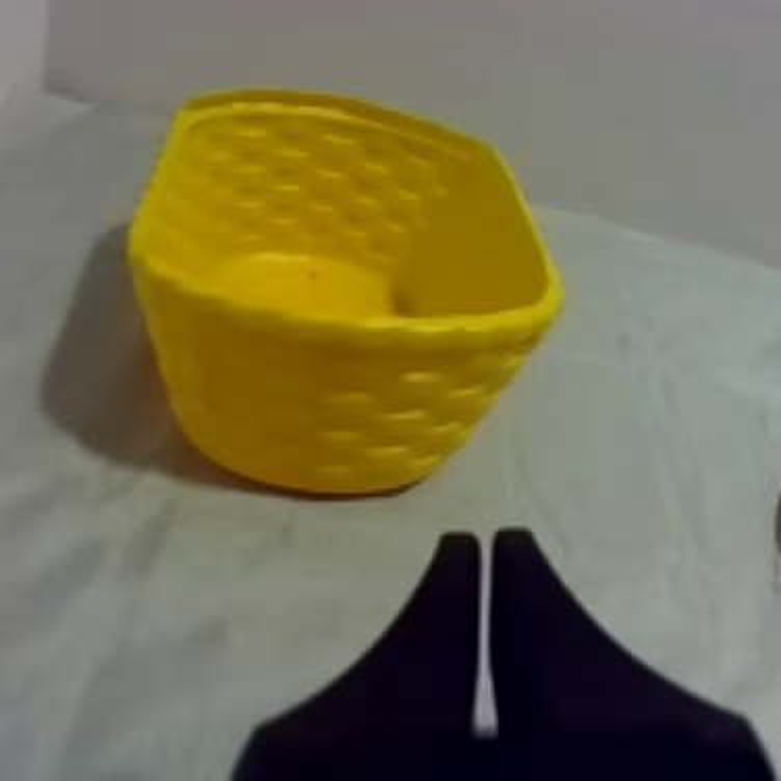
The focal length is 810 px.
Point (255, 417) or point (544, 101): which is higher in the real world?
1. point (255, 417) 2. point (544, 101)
2.
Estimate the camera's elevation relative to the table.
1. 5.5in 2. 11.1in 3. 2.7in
2.
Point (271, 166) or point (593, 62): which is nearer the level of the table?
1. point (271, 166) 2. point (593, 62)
1.
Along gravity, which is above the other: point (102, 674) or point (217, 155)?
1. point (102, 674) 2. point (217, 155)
2.
